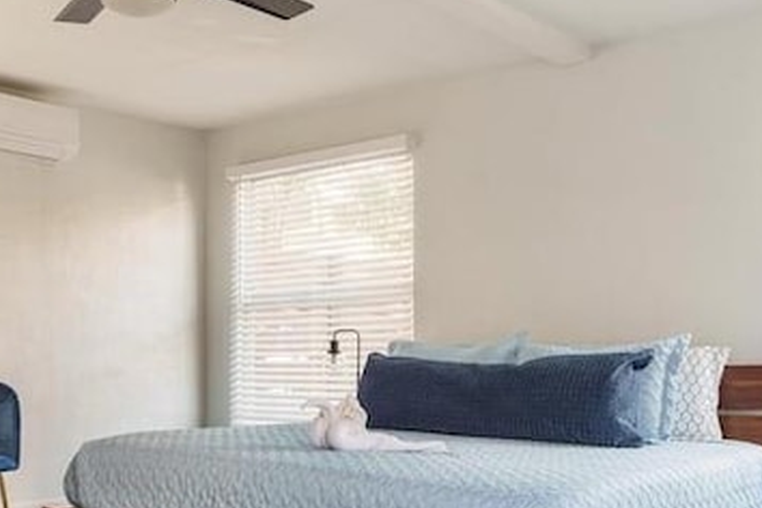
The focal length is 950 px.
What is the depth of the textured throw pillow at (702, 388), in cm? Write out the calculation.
Edges: (703, 346), (695, 441)
Physical span ~ 38.6 cm
Apparent span = sqrt((703 - 695)**2 + (441 - 346)**2) = 95 px
Distance = focal length * physical span / apparent span = 950 * 38.6 / 95 = 386.0 cm
